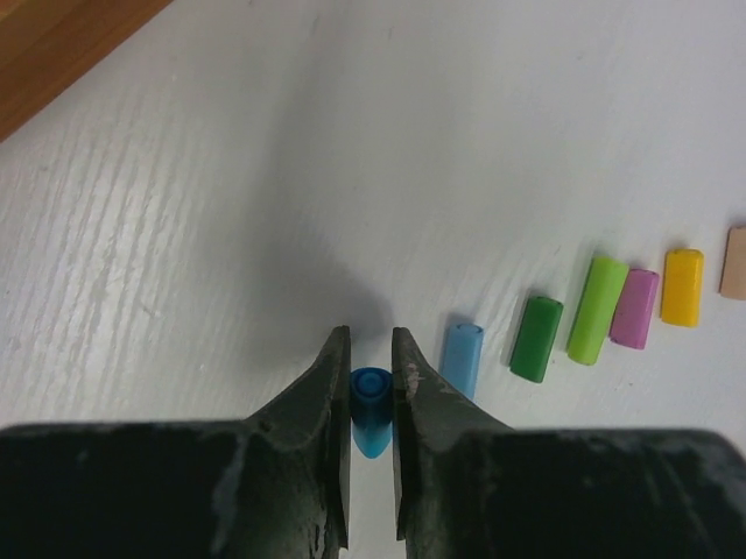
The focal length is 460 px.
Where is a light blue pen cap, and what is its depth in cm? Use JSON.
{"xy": [459, 366], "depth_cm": 15.8}
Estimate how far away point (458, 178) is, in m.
0.146
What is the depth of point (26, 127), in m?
0.110
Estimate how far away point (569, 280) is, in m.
0.171
